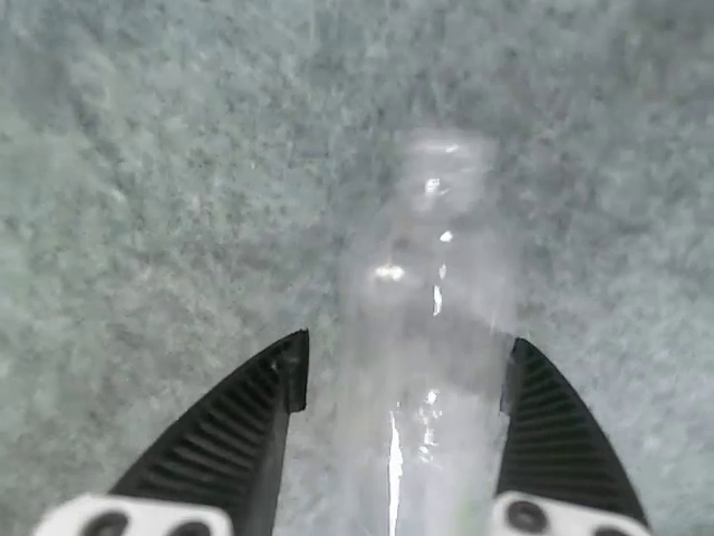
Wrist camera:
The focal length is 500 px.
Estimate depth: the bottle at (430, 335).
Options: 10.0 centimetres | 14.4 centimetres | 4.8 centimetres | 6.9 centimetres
14.4 centimetres
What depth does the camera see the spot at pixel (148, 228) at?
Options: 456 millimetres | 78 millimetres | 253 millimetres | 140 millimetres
140 millimetres
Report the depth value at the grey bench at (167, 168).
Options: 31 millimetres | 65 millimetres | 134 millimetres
134 millimetres
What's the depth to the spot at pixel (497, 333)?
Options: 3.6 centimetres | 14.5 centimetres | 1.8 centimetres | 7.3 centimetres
14.5 centimetres
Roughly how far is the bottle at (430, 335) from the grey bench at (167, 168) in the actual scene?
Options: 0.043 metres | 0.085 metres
0.085 metres
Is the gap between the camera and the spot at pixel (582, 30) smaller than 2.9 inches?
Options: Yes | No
No
